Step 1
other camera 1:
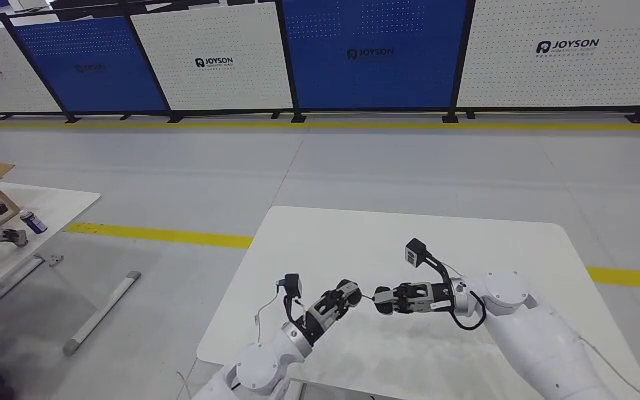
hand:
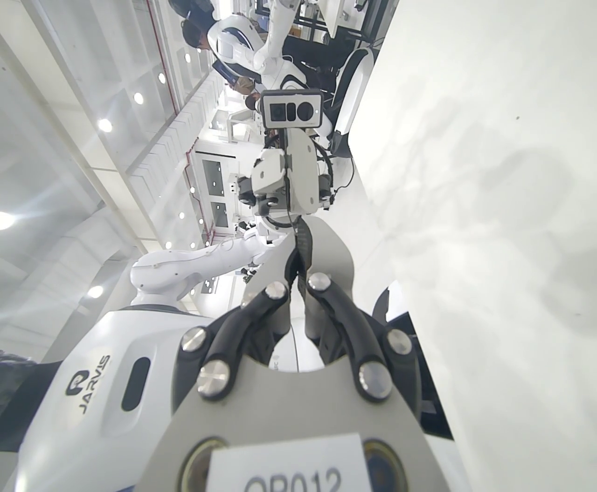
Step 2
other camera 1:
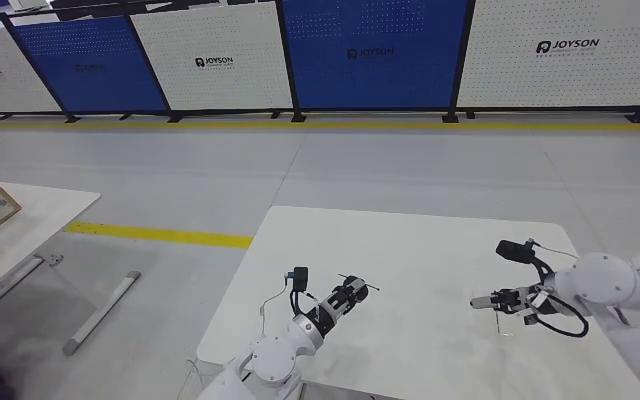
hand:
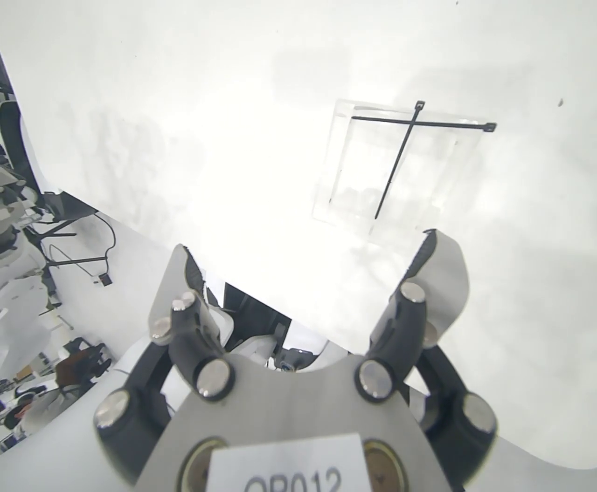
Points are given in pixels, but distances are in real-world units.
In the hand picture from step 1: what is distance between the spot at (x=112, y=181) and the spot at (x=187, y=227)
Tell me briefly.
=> About 1.97 meters apart.
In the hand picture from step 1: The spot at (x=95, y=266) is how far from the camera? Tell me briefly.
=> 3.21 meters.
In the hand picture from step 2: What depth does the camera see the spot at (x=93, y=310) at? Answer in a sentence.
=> The depth is 2.18 meters.
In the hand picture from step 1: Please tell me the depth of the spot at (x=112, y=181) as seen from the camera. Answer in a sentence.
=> It's 3.07 meters away.
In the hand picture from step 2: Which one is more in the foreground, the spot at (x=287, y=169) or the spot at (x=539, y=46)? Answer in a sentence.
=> The spot at (x=539, y=46) is nearer.
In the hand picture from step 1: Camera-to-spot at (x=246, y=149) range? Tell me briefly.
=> Depth: 4.68 meters.
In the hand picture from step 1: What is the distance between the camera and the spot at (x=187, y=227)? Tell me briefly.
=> Estimated at 4.93 meters.
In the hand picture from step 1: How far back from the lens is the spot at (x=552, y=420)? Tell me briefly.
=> Close to 0.13 meters.
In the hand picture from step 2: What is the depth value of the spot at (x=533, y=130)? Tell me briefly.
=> Estimated at 0.14 meters.
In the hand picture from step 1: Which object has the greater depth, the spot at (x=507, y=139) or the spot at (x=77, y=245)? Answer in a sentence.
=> The spot at (x=77, y=245) is further away.
